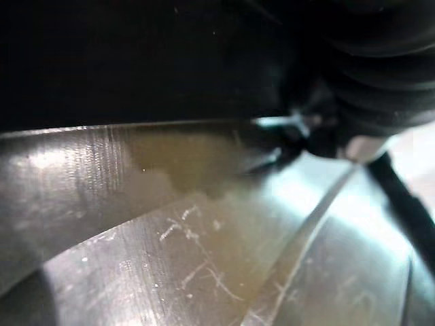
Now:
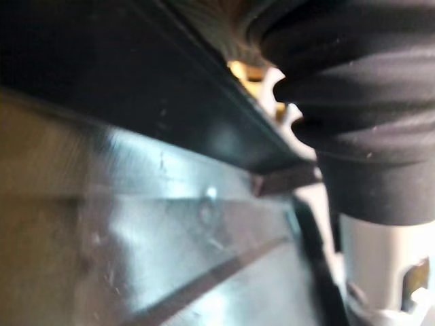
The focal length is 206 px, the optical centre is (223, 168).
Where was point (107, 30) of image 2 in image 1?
on the gripper
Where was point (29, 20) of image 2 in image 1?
on the gripper
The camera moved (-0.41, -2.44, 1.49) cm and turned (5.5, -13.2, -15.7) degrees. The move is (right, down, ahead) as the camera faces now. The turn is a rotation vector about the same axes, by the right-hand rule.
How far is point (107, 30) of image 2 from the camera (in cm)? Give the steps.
Match in image 1: it moves with the camera, so can't triangulate
Depth ≈ 4.8 cm
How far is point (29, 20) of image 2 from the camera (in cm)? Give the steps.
Match in image 1: it moves with the camera, so can't triangulate
Depth ≈ 4.3 cm
